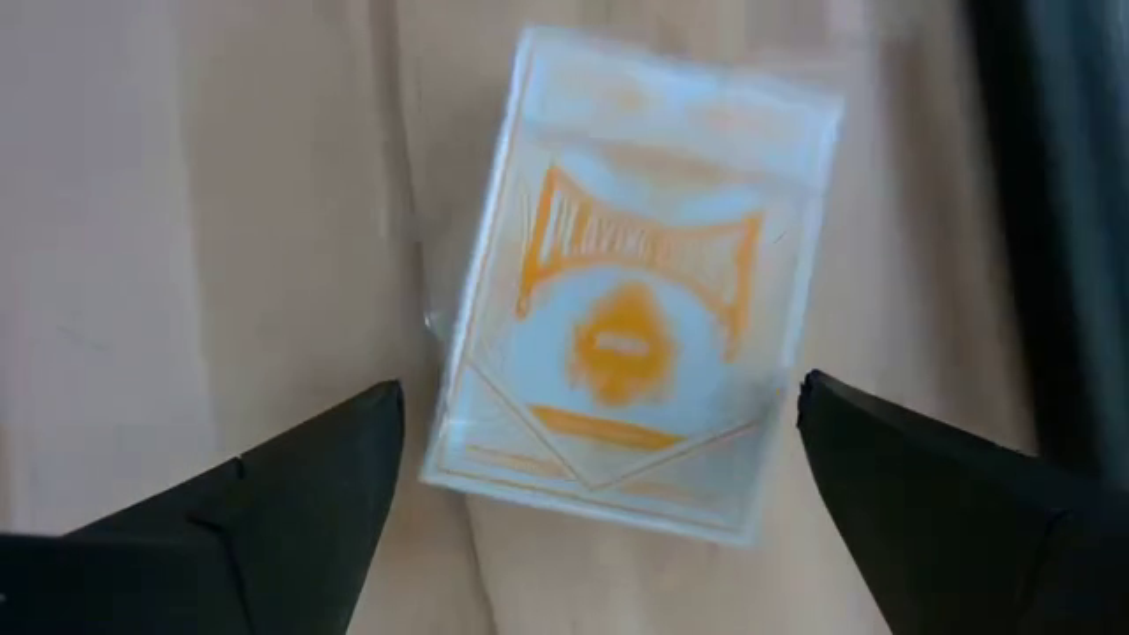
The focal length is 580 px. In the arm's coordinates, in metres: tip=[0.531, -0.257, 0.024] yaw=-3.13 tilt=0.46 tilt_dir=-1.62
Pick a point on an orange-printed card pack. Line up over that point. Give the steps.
Orange-printed card pack: pixel (634, 374)
Where the gripper would land: (617, 412)
Offset right in the image ≈ 0.003 m
Offset up in the image ≈ 0.007 m
Image right, in the arm's axes = (cos(yaw), sin(yaw)) = (cos(-3.13), sin(-3.13)) = (-1.000, -0.012)
Image up, in the arm's axes = (-sin(yaw), cos(yaw)) = (0.012, -1.000)
Move = offset right × image right + offset up × image up = 0.003 × (-1.000, -0.012) + 0.007 × (0.012, -1.000) = (-0.003, -0.007) m
Goal = tip + move = (0.531, -0.257) + (-0.003, -0.007) = (0.528, -0.264) m
Distance to move = √((-0.003)² + (-0.007)²) = 0.008 m
Lined up already (within 0.02 m)? 0.008 < 0.02, so yes
